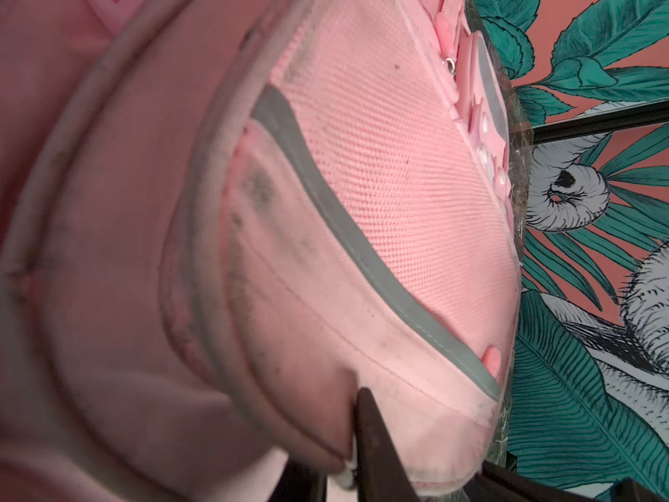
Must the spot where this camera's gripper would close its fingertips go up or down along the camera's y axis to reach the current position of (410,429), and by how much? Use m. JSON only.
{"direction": "down", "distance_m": 0.027}

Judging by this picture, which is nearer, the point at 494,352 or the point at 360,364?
the point at 360,364

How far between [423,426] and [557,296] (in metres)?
0.693

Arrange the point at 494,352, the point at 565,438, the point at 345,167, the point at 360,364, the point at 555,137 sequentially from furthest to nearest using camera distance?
the point at 555,137
the point at 565,438
the point at 494,352
the point at 360,364
the point at 345,167

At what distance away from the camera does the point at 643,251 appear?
55.5cm

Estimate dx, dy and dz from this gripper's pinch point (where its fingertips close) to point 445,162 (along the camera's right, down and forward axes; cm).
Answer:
(5.4, -8.9, 4.2)

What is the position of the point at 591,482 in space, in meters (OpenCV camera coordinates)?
(0.511, 0.428, 0.564)

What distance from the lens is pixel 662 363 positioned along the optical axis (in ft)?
1.701

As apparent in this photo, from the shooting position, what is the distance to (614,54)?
470 mm

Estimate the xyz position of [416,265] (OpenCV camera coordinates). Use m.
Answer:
(0.034, 0.005, 0.118)

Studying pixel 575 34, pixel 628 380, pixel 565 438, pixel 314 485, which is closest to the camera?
pixel 314 485

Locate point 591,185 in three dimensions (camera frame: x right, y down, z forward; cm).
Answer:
(58.8, -14.0, 62.8)

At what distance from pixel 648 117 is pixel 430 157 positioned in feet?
2.579

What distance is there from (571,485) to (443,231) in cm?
77.2

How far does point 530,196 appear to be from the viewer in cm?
71.1

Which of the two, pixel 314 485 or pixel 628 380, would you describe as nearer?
pixel 314 485

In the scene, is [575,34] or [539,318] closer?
[575,34]

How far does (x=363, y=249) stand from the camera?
3.73 inches

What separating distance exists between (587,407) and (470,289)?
678 mm

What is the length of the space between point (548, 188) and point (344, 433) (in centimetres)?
82.7

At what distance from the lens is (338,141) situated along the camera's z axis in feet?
0.275

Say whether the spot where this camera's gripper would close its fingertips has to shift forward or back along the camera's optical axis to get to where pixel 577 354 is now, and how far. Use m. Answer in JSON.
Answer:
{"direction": "forward", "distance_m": 0.507}

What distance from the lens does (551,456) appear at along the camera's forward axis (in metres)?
0.610

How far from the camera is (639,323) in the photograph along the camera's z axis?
545mm

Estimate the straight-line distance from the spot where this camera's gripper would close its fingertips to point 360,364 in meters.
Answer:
0.020

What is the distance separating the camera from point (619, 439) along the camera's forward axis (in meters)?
0.545

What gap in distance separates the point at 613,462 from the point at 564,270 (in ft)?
1.156
